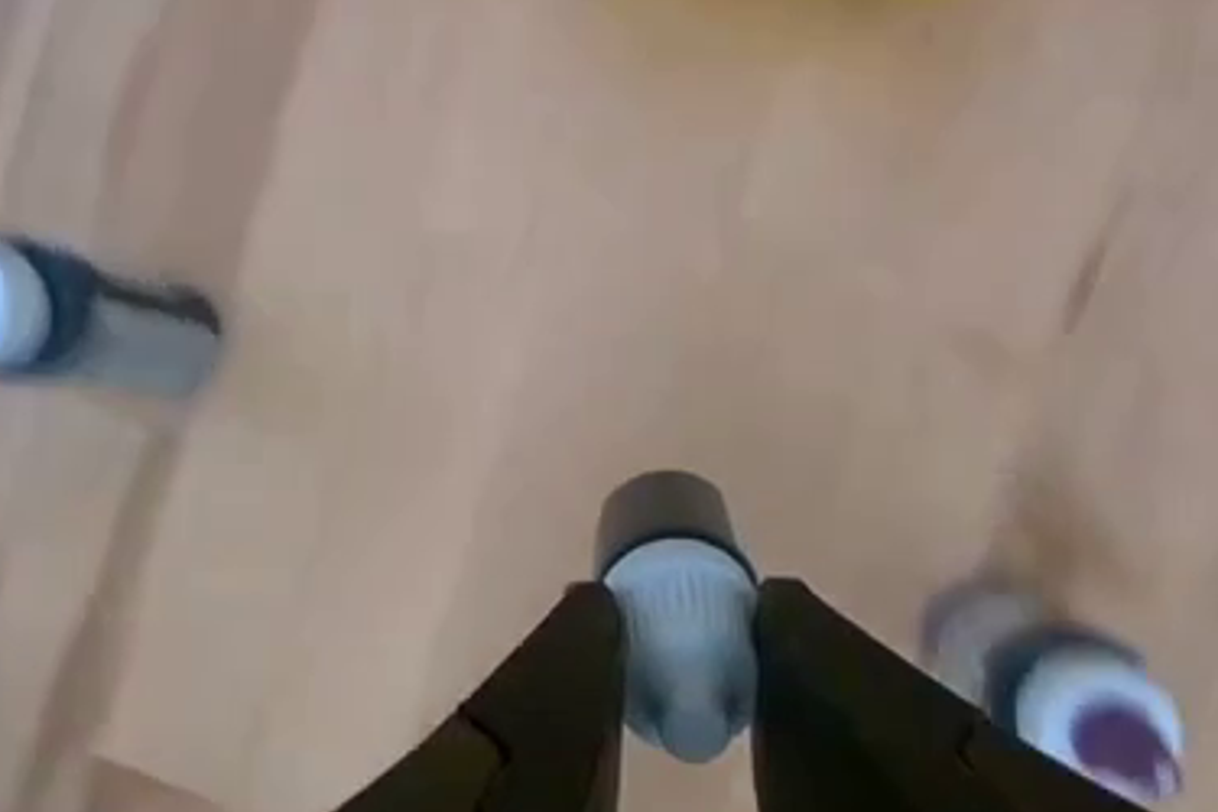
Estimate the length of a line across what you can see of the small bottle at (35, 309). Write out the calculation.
Physical span ≈ 3.2 cm
Edge pixels: (27, 378), (43, 245)
Span in pixels = √((43 - 27)² + (378 - 245)²) = 134 px
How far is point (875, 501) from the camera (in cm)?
29.3
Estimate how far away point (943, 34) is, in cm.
28.9
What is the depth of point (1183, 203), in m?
0.282
